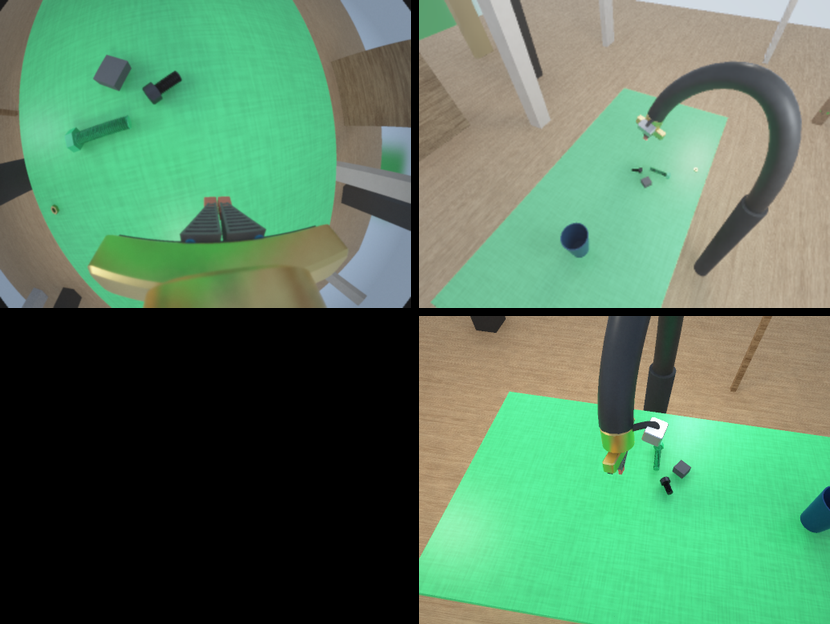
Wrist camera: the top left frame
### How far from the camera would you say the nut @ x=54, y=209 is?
0.147 meters.

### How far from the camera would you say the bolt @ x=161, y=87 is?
0.155 meters.

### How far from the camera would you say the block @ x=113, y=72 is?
0.135 meters.

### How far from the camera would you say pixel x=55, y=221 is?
0.148 meters.

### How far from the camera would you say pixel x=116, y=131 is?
0.151 meters.

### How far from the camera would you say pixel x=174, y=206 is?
0.191 meters.

